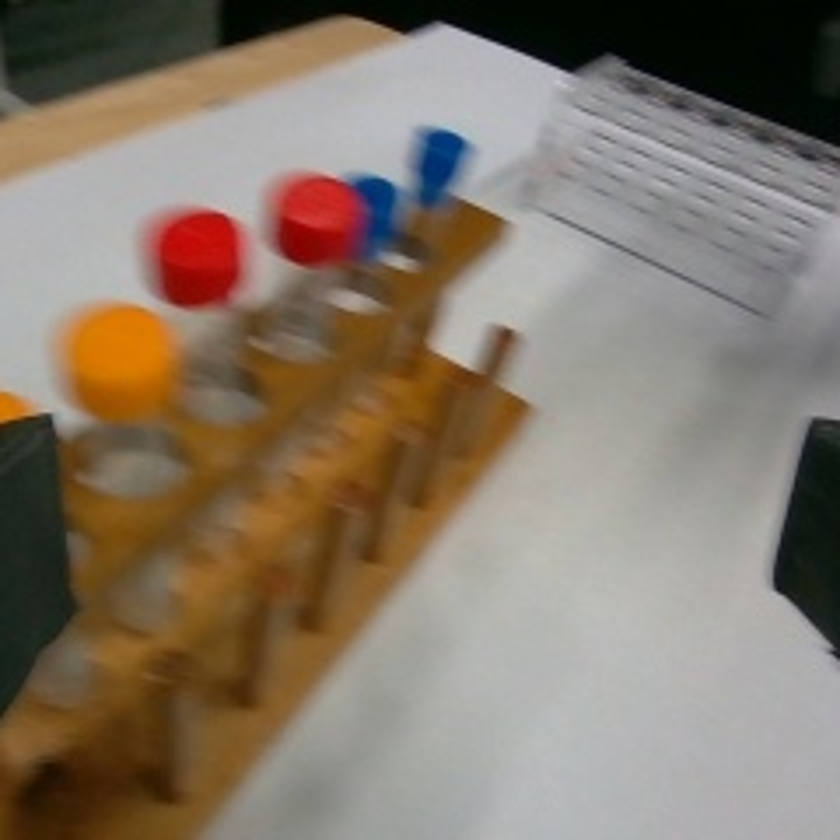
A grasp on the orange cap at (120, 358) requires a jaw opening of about 0.8 in.
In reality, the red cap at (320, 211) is 0.7 in wide.
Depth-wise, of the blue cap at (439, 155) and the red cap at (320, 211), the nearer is the red cap.
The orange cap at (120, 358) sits 5.3 in from the camera.
